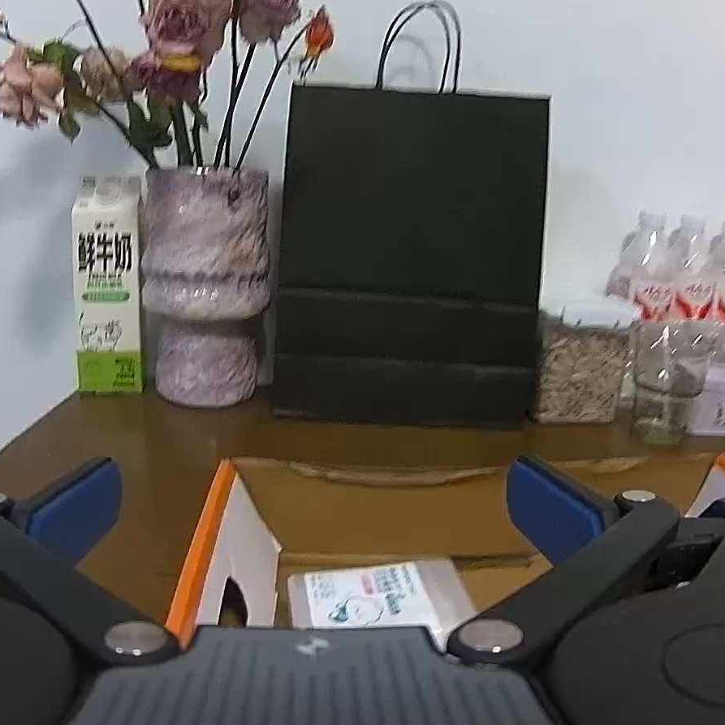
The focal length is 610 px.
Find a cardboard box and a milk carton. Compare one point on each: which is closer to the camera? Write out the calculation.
Cardboard box: at (272, 520), depth ≈ 34.8 cm
Milk carton: at (105, 213), depth ≈ 59.5 cm
Depths: 34.8 < 59.5
Closer: cardboard box
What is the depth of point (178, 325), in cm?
59.8
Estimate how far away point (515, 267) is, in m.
0.550
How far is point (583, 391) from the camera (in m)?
0.574
